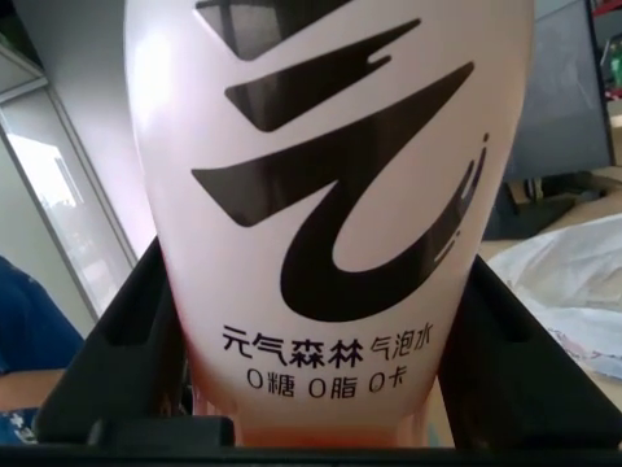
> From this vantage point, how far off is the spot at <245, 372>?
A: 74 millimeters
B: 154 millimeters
A: 74 millimeters
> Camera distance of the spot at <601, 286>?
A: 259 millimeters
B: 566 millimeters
B: 566 millimeters
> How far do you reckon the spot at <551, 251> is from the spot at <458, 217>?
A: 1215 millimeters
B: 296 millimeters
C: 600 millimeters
C: 600 millimeters
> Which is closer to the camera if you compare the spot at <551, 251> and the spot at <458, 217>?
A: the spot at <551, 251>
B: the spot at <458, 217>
B: the spot at <458, 217>
